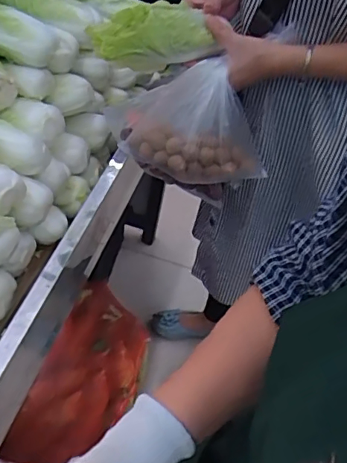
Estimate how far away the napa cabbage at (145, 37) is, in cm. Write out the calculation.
Edge pixels: (95, 53), (205, 20)
Actual span ≈ 15.9 cm
Span in the image = √((205 − 95)² + (53 − 20)²) = 115 px
Focal length ≈ 510 px
Distance from the camera = focal length × actual span ÷ span in the image = 510 × 15.9 ÷ 115 = 70.5 cm
